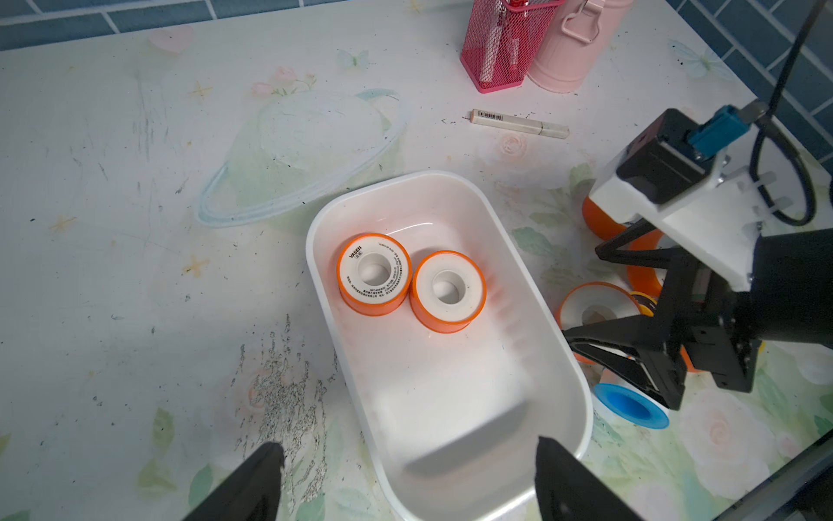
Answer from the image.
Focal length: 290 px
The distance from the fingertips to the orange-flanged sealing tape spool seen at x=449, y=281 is 0.20 m.
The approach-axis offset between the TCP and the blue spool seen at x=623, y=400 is 0.12 m.
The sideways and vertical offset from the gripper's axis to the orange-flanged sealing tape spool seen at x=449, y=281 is 0.04 m to the right and 0.04 m down.
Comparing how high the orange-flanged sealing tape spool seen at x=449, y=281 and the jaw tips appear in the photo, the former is higher.
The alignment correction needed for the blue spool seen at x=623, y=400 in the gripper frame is 0.19 m to the right and 0.12 m down.
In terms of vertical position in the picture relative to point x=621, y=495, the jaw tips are further up.
